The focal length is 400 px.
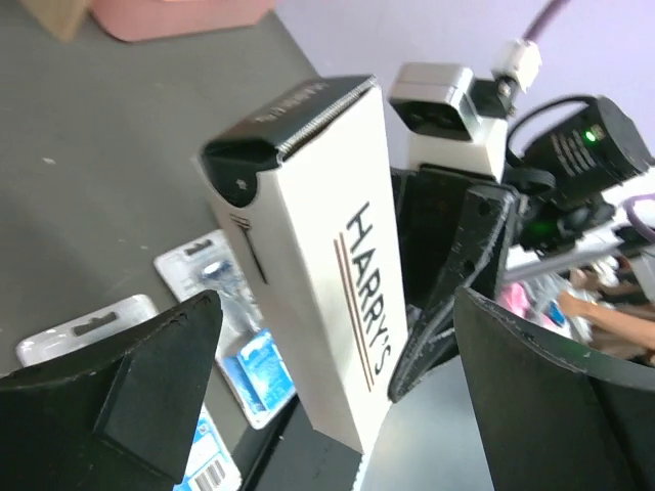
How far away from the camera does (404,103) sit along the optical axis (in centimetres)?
21.6

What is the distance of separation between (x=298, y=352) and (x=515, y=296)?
759mm

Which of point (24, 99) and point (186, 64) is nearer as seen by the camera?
point (24, 99)

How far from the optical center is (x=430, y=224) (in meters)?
0.250

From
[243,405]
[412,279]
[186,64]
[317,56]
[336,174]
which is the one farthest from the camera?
[317,56]

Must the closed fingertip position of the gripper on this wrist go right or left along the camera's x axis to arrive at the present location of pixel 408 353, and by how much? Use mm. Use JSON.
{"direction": "right", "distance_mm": 39}

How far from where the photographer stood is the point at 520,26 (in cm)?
63.4

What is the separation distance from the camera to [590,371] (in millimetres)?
73

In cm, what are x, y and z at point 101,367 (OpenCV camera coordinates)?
(-4.5, 2.3, 7.6)

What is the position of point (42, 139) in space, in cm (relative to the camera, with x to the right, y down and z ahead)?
(-25.4, -9.3, 34.5)

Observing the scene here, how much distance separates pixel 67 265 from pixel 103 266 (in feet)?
0.092

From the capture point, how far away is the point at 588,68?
622mm

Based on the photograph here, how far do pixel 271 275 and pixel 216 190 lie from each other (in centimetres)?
3.3

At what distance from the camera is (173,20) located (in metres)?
0.459

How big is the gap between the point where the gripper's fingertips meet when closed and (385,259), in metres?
0.028

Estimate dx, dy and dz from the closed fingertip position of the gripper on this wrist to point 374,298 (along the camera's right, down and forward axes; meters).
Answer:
(0.016, 0.002, 0.016)

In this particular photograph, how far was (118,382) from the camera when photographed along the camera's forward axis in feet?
0.263

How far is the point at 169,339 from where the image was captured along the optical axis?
0.104 meters

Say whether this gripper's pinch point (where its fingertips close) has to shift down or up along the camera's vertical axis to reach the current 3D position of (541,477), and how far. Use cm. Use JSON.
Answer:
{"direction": "down", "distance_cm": 3.0}

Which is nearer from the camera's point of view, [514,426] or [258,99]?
[514,426]

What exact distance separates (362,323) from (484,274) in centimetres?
10.2

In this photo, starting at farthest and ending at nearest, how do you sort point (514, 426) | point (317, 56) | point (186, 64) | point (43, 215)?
point (317, 56) → point (186, 64) → point (43, 215) → point (514, 426)

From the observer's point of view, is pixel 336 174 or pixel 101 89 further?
pixel 101 89

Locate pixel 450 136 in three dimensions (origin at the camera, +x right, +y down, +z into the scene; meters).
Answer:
(0.067, -0.062, 0.225)

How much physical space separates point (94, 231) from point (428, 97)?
0.304 metres

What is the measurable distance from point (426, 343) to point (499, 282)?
0.059m

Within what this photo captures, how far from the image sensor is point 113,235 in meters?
0.361
